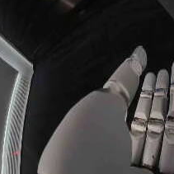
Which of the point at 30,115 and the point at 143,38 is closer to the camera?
the point at 143,38

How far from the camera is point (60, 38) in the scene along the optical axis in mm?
1453

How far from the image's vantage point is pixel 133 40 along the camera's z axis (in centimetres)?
79.4

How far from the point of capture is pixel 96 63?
3.169ft

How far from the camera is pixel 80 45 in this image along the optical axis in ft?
3.878

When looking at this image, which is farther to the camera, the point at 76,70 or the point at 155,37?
the point at 76,70

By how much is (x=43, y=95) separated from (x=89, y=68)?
69.8cm

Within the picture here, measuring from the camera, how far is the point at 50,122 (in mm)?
1137

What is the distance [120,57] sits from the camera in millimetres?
830

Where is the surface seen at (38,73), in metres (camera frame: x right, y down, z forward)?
(-0.715, -0.160, 1.610)

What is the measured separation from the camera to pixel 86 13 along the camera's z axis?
123.4 centimetres

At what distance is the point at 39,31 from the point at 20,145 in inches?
47.36

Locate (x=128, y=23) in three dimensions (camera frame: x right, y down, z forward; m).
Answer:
(0.334, -0.453, 0.882)

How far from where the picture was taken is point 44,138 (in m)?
1.144

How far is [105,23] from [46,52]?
0.931 m

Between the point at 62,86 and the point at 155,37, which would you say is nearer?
the point at 155,37

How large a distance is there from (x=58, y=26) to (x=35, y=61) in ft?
2.041

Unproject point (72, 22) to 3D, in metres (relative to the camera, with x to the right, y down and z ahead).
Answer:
(-0.201, -0.616, 1.308)

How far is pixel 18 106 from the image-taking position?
145.7cm

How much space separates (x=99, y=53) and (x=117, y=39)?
0.187 meters

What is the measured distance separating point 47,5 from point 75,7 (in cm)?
30.9
